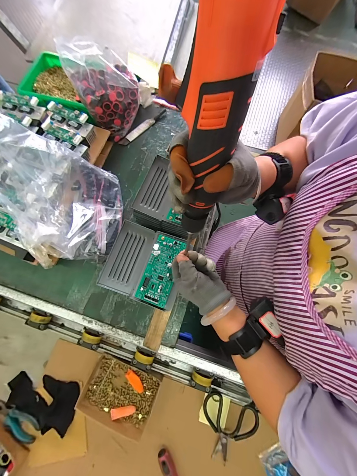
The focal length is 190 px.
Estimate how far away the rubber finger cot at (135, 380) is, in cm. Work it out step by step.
Endpoints: (127, 371), (143, 392)
Actual size ≈ 6.7 cm
Size in the image = √((143 − 127)² + (392 − 371)²) = 26 px
Depth = focal length × actual size ÷ size in the image = 190 × 6.7 ÷ 26 = 49.0 cm
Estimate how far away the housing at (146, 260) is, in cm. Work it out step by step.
Endpoints: (101, 270), (176, 294)
Actual size ≈ 17.0 cm
Size in the image = √((176 − 101)² + (294 − 270)²) = 79 px
Depth = focal length × actual size ÷ size in the image = 190 × 17.0 ÷ 79 = 40.9 cm
